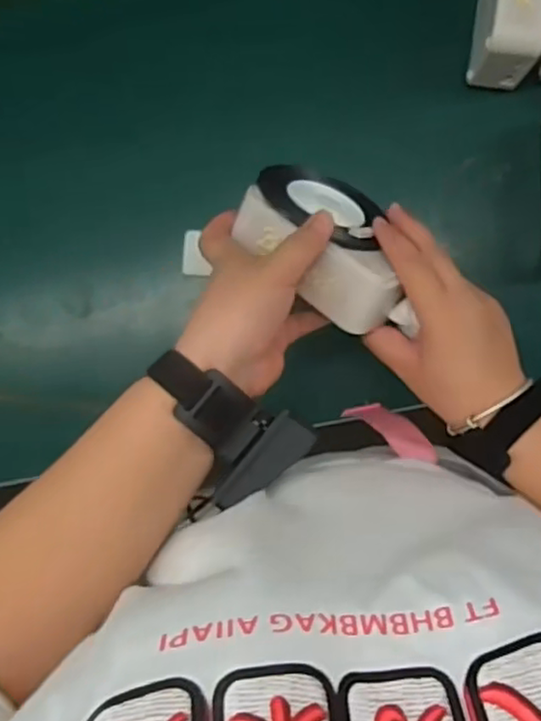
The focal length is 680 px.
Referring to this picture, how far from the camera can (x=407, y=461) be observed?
455 millimetres

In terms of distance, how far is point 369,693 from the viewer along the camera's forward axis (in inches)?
8.94

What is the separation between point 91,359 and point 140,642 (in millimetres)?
455

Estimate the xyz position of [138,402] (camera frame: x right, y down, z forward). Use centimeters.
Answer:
(-7.3, 2.3, 38.5)

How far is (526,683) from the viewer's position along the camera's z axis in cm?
21.7

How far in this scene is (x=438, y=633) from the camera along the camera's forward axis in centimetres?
24.1

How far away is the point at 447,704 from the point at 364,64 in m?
0.629

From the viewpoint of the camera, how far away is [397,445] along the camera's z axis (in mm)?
478

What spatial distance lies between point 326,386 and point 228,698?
528 millimetres

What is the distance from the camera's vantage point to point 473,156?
603mm

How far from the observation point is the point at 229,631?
0.784 feet

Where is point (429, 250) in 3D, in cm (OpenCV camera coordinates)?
(10.8, -7.5, 45.0)

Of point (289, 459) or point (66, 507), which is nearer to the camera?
point (66, 507)

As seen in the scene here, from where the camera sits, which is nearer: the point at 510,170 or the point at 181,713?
the point at 181,713

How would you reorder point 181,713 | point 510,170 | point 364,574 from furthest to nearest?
point 510,170 → point 364,574 → point 181,713

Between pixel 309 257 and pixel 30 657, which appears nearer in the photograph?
pixel 30 657

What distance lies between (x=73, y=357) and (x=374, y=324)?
0.338 metres

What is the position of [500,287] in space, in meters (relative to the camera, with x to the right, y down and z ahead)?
(0.214, -0.068, 0.613)

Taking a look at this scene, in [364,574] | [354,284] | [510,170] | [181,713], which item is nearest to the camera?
[181,713]

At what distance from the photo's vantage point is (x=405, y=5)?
66.7 centimetres

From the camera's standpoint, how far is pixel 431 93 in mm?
662

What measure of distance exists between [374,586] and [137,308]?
438 mm
